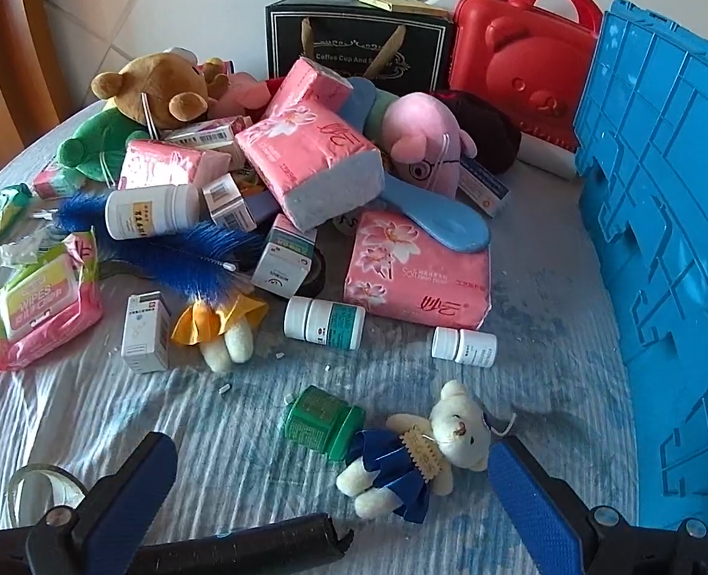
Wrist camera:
Please report how much more distance separates the camera from the surface at [533, 182] than from the blue dress seen at [416, 454]. I need it in millimetres. A rough figure will do. Leave out the unit.
266
Estimate the distance from the camera to the surface at [466, 95]. I need it in millimetres. A rough figure will do. Leave out the unit.
496
What's the depth of the surface at [89, 51] in this frame in millimetres? A rough figure will do. Leave out the unit.
584
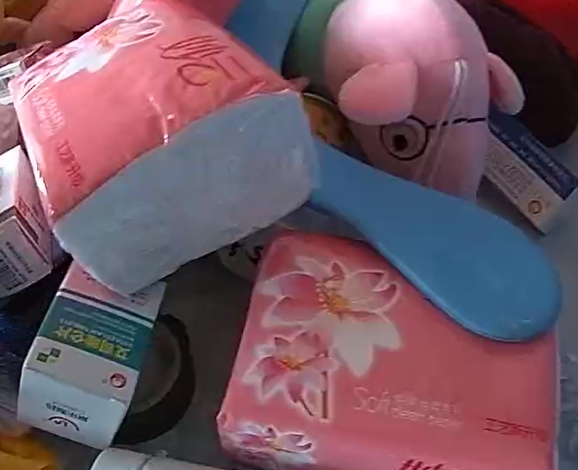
Estimate the distance from the camera to the surface at [487, 437]. I need it in millimetres. A rough figure will do. Leave out the unit.
152
What's the depth of the surface at [571, 278] in this frame in millimetres? A rough figure will do. Leave out the unit.
274
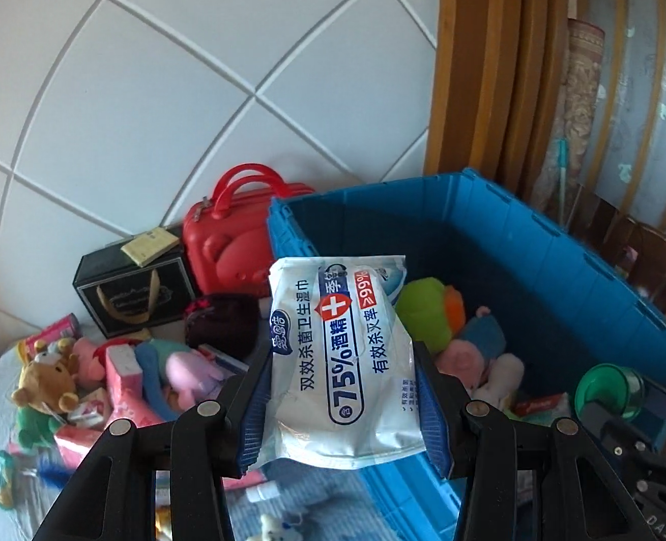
Estimate the distance from the camera to the surface at [555, 283]. I need it in millimetres. A rough figure will do. Leave out the unit.
424
What's the depth of the surface at [192, 109] in this frame in millimetres? A rough figure will do. Leave out the unit.
538
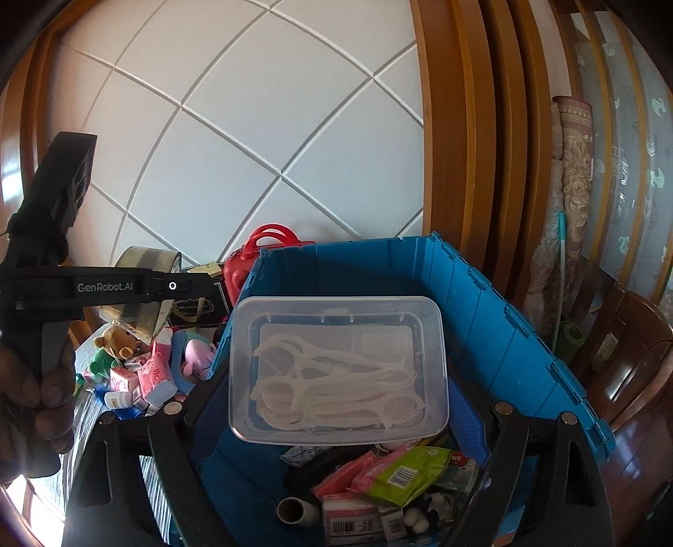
Estimate the distance from the camera to the surface at [415, 256]. I need it in millimetres. A rough figure will do. Leave out the unit.
601
What's the depth of the green packet seen at [408, 476] in this frame in millimetres? A rough figure will do. Leave out the unit.
272
